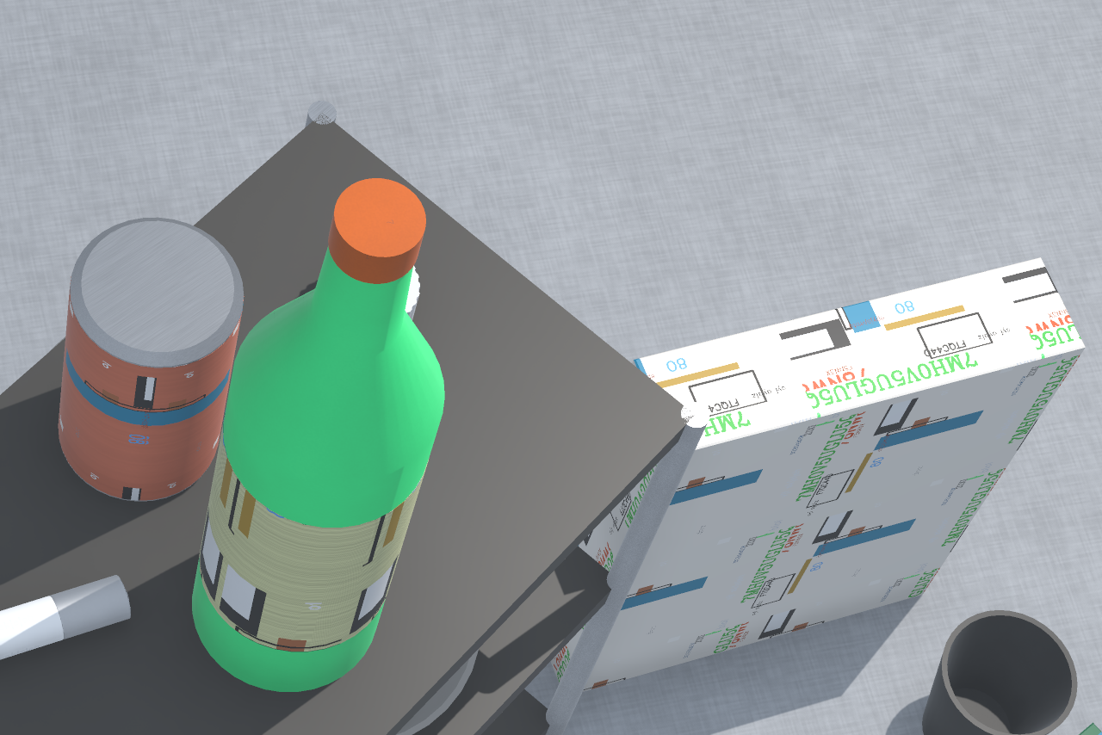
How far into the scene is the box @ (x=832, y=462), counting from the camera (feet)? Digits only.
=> 4.9
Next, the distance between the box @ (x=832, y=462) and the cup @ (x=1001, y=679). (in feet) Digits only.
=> 0.8
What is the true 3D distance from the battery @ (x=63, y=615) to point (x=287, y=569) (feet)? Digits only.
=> 0.4
